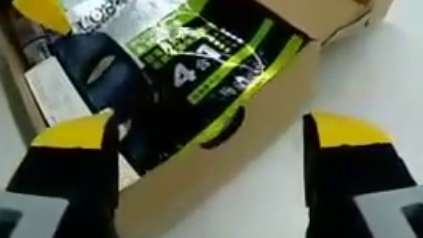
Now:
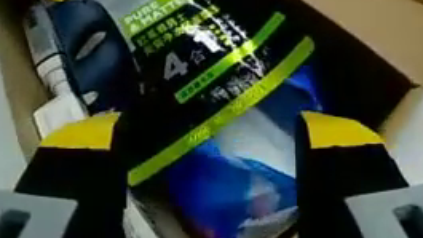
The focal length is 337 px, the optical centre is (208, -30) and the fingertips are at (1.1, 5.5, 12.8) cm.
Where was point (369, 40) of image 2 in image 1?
[288, 16]
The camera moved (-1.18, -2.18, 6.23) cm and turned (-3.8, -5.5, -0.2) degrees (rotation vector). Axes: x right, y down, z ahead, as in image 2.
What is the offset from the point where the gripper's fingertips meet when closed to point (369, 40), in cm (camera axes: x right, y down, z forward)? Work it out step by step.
Match in image 1: (288, 16)
Lens distortion: too large to triangulate
Estimated depth: about 14.6 cm
Right of the camera: about 7.7 cm
Down from the camera: about 3.4 cm
From the fingertips = (right, down, depth) - fingertips = (7.7, 3.4, 14.6) - (1.1, 5.5, 12.8) = (6.6, -2.1, 1.8) cm
Between the fingers? no
